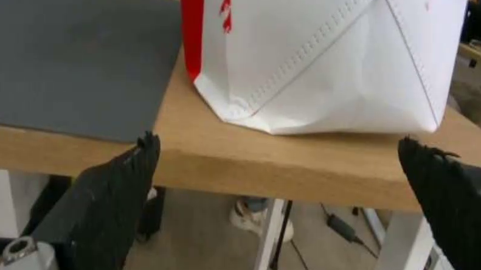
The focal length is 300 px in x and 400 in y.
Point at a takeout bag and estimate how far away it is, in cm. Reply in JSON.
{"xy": [330, 30], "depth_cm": 20.4}
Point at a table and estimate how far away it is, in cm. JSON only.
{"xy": [306, 169], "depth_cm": 19.4}
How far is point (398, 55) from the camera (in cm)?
21.5
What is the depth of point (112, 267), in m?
0.09
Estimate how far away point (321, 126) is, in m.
0.22
